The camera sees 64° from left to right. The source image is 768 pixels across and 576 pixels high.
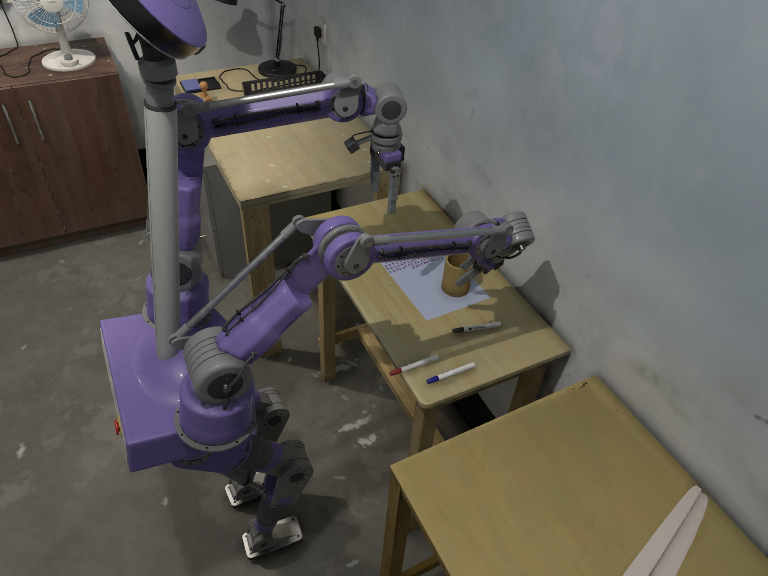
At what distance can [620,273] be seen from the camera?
135.2cm

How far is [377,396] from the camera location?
2.366m

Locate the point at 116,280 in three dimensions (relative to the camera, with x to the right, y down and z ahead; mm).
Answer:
(-1214, -34, 2774)

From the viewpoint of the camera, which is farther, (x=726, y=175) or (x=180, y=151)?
(x=180, y=151)

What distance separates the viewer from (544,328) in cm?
162.9

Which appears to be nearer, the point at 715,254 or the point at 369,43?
the point at 715,254

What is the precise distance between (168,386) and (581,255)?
98.8 centimetres

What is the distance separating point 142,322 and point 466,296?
84.7 centimetres

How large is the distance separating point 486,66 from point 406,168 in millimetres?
629

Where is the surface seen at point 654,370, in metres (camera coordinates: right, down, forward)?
(0.592, 0.181, 1.338)

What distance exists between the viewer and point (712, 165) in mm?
1076

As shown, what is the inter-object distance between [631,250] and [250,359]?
2.700 ft

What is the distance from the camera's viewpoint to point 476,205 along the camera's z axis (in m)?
1.815

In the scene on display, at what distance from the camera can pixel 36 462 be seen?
2.089m

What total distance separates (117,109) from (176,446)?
1.868 m

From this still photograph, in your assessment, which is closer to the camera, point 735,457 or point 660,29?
point 660,29

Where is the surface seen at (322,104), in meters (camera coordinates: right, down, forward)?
(-0.123, -0.367, 1.221)

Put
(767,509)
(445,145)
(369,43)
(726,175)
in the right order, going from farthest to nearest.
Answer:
(369,43)
(445,145)
(767,509)
(726,175)

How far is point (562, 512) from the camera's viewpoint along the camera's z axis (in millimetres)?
1242

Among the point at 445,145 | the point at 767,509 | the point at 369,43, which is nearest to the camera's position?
the point at 767,509

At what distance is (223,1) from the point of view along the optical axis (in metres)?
2.327

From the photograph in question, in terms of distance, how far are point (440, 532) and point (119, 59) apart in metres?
2.687

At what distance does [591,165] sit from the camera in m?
1.343
